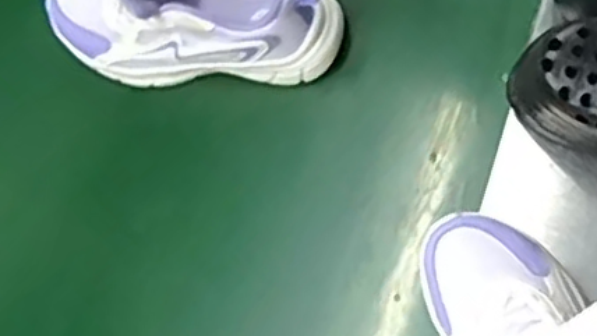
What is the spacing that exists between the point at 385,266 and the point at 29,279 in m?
0.280

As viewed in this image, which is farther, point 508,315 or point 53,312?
point 53,312

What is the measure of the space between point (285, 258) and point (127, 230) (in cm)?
13.1

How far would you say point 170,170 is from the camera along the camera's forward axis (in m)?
0.724

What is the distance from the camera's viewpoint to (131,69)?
719mm

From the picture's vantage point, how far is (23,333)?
0.720 m

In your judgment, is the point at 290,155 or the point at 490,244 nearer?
the point at 490,244

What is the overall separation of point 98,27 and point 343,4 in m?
0.193

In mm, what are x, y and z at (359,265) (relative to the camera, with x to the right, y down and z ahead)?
(48, 74, 670)

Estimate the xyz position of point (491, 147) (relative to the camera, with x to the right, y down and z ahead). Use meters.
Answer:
(0.139, -0.014, 0.608)

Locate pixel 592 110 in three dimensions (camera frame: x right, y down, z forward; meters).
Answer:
(0.171, -0.032, 0.483)

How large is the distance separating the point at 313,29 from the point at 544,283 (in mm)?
258

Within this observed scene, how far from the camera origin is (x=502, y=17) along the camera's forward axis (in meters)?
0.658

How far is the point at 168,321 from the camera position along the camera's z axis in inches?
27.35

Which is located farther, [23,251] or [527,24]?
[23,251]

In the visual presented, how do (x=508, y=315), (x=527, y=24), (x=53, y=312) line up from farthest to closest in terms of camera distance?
(x=53, y=312), (x=527, y=24), (x=508, y=315)

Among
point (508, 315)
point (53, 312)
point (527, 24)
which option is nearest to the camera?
point (508, 315)

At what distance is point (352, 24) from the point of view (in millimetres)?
704

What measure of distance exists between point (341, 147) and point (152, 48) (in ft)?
0.543

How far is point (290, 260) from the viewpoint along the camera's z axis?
685 mm

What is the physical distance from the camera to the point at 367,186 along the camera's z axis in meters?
0.684

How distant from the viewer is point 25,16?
77.4cm

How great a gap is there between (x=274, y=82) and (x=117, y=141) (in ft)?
0.457
